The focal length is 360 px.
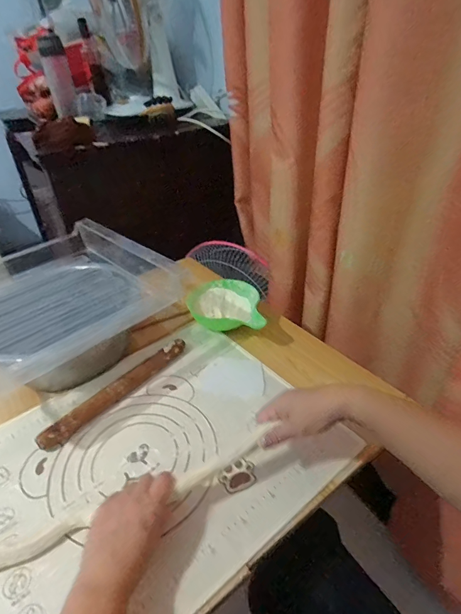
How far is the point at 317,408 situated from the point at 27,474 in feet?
1.367

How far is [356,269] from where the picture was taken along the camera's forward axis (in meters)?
0.789

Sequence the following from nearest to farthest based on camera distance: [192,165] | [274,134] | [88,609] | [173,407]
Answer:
[88,609] < [173,407] < [274,134] < [192,165]

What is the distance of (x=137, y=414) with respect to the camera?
1.923ft

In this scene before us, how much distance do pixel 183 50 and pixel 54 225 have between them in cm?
85.3

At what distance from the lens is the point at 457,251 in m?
0.589

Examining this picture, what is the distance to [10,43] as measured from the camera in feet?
5.528

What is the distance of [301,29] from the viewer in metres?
0.612

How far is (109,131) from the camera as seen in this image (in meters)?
1.241

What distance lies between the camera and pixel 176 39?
1.391 meters

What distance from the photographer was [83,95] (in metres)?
1.170

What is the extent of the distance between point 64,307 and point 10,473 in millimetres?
282

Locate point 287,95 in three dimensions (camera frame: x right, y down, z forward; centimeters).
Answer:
(10.8, -40.1, 69.0)

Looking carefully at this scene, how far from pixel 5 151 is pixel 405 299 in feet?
6.551

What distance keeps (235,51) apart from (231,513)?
37.94 inches

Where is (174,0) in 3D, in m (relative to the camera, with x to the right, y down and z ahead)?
(-0.203, -1.107, 1.315)

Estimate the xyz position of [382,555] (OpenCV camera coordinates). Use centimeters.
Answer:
(37.6, 61.7, 90.0)

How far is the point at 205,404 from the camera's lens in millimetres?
600

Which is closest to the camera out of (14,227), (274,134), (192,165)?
(274,134)

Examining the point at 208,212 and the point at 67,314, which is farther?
the point at 208,212

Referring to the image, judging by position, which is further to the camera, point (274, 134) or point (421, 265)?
point (274, 134)

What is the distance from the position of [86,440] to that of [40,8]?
6.844 ft

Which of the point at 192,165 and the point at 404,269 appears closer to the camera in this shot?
the point at 404,269
